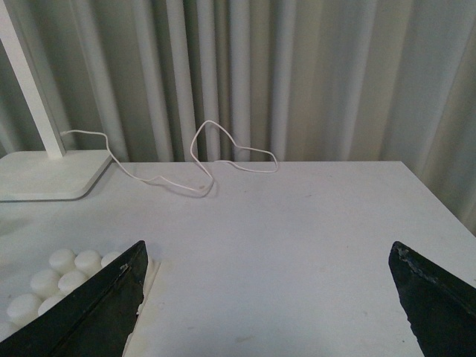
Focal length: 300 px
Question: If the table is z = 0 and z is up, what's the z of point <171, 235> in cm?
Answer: 0.0

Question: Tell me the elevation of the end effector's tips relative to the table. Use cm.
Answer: 19.8

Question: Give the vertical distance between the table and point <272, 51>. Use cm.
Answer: 19.4

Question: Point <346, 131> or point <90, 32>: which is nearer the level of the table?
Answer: point <346, 131>

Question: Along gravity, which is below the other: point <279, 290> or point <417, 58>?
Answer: point <279, 290>

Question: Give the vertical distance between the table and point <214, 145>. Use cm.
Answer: 2.8

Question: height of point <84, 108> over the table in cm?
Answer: 9.1

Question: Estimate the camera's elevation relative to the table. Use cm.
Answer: 27.0

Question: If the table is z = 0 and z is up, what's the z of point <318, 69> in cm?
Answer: 16.0

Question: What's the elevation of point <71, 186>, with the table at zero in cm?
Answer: 1.7

